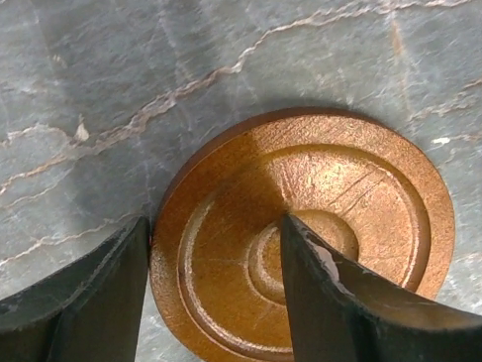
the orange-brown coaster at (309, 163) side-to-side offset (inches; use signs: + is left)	-1.2
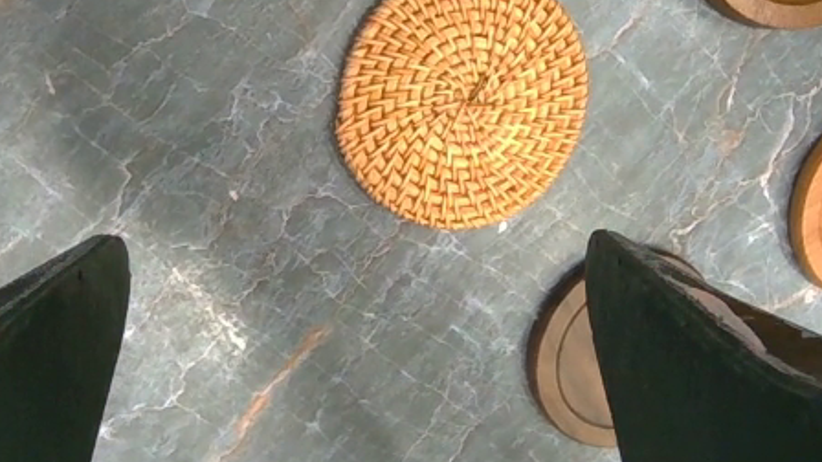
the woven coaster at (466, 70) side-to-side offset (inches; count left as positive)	-1.6
